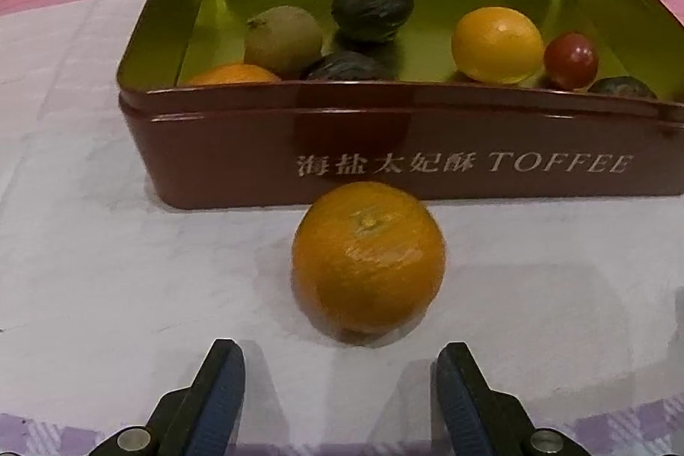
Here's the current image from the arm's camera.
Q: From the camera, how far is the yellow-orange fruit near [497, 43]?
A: About 17.3 centimetres from the camera.
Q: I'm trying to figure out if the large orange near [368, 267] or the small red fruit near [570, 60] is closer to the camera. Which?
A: The large orange.
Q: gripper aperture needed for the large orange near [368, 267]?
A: 4.0 centimetres
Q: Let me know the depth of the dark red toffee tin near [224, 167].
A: Roughly 13.8 centimetres.
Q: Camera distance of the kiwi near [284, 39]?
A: 13.8 centimetres from the camera.
